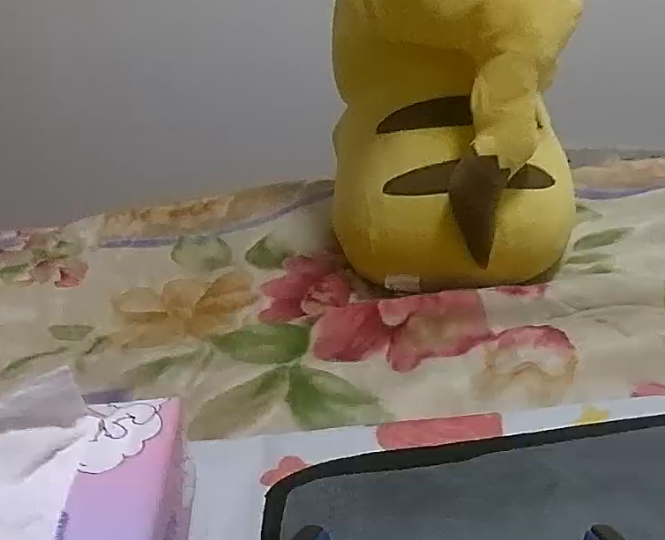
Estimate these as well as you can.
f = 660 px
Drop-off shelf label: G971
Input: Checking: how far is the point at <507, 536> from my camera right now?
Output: Around 11.1 inches
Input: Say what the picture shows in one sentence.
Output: A yellow plush toy seen from behind sits on a floral cloth, with a tissue box and a dark grey, black-edged flat item in front of it.
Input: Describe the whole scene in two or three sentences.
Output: A yellow plush toy with brown stripes and a brown-based tail sits with its back to the camera on a floral cloth, in front of a plain grey wall. In the foreground, a pink and purple tissue box with a tissue sticking out is on the left, and a dark grey flat item with a black border is on the right. The tips of the gripper show at the bottom edge.
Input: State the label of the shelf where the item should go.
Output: G971
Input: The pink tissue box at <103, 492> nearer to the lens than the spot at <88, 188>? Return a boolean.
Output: True
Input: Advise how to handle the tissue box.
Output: Grip its sides gently to avoid crushing it.
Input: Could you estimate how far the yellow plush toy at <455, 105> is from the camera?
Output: Around 21.6 inches
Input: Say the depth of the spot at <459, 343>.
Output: Around 20.2 inches
